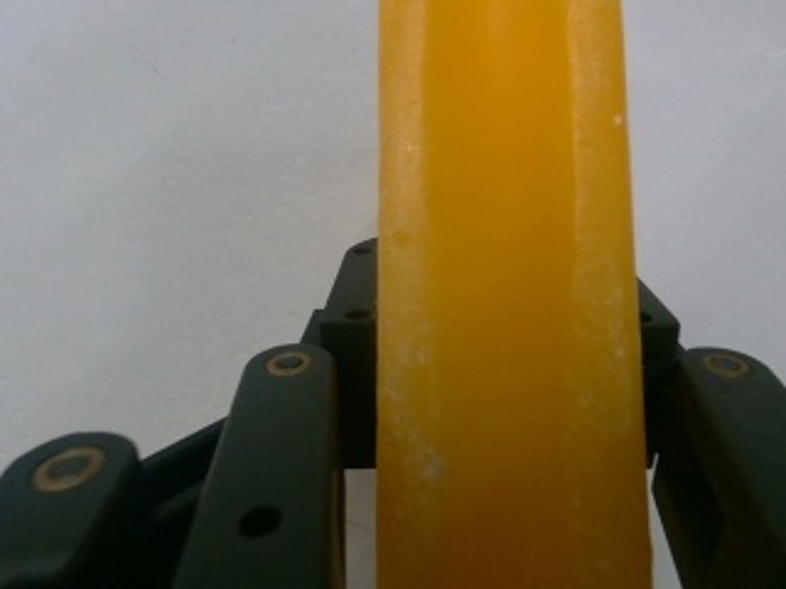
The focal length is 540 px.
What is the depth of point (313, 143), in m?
0.129
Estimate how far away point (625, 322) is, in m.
0.072
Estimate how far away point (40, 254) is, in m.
0.122
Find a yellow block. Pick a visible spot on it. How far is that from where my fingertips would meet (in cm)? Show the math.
Where the fingertips would meet: at (465, 271), depth ≈ 10.8 cm
Yellow block: at (512, 506), depth ≈ 6.8 cm
Forward = object depth - fingertip depth = 6.8 - 10.8 = -4.0 cm
Right of the fingertips ≈ 0.4 cm
Down from the fingertips ≈ 3.2 cm
Total distance = sqrt(forward^2 + right^2 + down^2) = sqrt((-4.0)^2 + 0.4^2 + 3.2^2) = 5.1 cm
